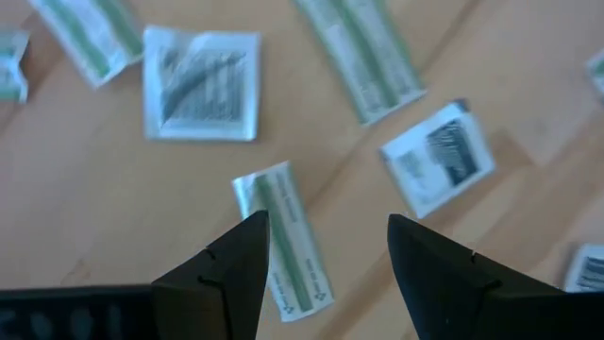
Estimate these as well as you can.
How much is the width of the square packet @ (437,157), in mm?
58 mm

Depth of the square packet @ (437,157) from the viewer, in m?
0.176 m

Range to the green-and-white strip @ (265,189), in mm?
168 mm

